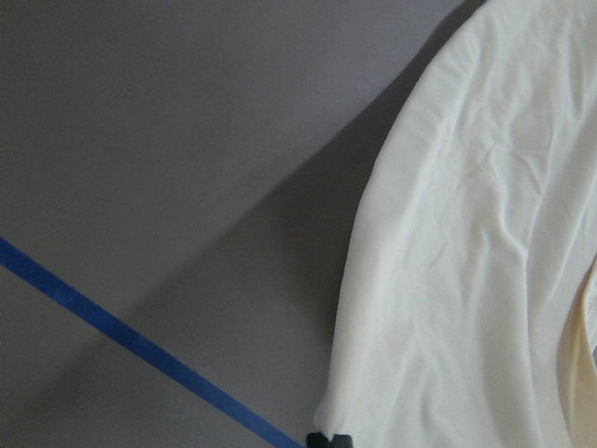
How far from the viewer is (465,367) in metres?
0.310

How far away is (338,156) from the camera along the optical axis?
26.0cm

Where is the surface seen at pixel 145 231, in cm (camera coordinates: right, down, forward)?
(-8.1, 0.3, 22.8)

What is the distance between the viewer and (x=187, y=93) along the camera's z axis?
0.223 meters

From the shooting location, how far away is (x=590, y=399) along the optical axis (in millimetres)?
383

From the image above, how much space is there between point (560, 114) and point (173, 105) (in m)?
0.271

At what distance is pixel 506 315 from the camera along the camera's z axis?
12.63 inches

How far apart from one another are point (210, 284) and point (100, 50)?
0.130m

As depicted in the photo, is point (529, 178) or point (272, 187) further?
point (529, 178)

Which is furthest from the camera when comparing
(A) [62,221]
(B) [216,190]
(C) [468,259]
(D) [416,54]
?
(C) [468,259]

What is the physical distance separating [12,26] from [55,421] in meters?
0.193

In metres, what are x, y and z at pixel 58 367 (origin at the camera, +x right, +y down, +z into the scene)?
(-0.123, 0.072, 0.221)

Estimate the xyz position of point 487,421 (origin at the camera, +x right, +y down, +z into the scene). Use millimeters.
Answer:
(140, 144, 321)

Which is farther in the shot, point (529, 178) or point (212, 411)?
point (529, 178)

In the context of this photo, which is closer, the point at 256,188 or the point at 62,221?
the point at 62,221

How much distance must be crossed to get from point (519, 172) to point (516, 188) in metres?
0.011

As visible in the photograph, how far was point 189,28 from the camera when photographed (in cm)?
21.8

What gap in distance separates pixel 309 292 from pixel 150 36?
166mm

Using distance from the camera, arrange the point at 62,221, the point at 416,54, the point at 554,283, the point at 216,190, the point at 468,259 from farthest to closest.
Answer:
the point at 554,283 > the point at 468,259 > the point at 416,54 > the point at 216,190 > the point at 62,221

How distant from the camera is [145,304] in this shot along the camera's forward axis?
0.234m

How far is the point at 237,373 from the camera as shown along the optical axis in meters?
0.262

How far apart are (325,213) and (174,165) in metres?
0.092

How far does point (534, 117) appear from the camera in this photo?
308 millimetres
